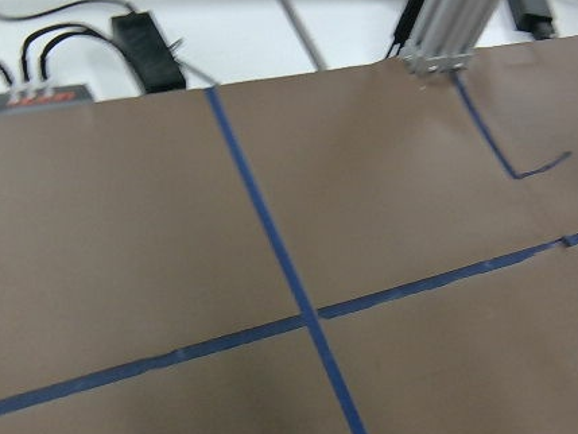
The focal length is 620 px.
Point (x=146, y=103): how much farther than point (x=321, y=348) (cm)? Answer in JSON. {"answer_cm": 8.9}
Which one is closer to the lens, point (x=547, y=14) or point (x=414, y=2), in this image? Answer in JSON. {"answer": "point (x=414, y=2)"}
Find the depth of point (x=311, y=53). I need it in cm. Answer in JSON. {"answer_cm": 72.9}
